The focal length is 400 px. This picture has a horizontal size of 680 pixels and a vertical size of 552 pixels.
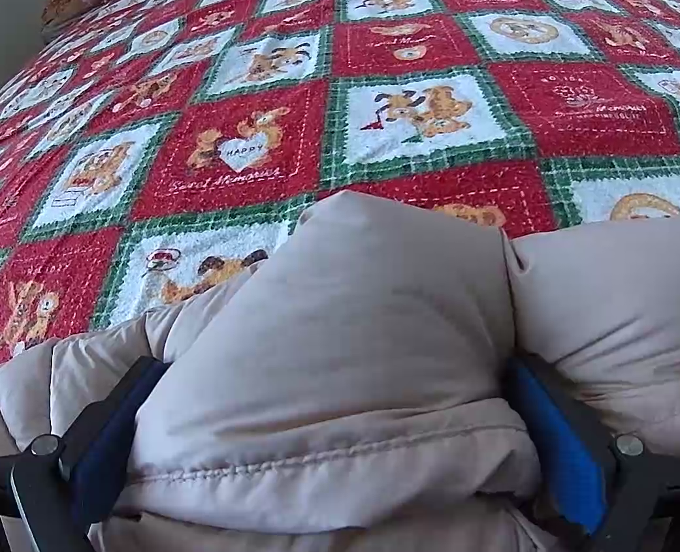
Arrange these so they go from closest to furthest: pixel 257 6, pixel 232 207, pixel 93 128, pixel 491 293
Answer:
1. pixel 491 293
2. pixel 232 207
3. pixel 93 128
4. pixel 257 6

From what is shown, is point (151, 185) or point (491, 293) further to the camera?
point (151, 185)

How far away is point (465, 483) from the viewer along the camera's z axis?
0.215ft

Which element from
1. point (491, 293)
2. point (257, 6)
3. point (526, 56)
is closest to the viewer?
point (491, 293)

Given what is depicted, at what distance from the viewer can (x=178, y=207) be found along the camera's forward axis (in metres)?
0.17

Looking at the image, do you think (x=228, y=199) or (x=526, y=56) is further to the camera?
(x=526, y=56)

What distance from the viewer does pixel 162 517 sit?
67 millimetres

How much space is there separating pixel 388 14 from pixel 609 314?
0.964ft

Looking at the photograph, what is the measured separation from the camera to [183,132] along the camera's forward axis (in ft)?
0.69

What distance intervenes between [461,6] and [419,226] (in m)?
0.28

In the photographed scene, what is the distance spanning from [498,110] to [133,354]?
0.624ft

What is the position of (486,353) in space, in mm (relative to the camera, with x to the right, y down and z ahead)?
(36, 20, 93)

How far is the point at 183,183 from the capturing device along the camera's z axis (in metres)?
0.18

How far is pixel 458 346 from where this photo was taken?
0.285 ft

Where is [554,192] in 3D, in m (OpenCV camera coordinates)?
(0.088, -0.033, 0.145)

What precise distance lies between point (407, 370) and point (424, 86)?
0.581ft

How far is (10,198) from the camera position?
22.3 centimetres

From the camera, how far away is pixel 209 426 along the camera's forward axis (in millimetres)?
71

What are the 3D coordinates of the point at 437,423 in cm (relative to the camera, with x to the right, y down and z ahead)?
(1.8, 2.8, 7.2)

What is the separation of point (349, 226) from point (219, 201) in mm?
98

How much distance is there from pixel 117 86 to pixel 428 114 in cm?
29.1

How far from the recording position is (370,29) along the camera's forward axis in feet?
0.85

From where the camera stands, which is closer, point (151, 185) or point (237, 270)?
point (237, 270)
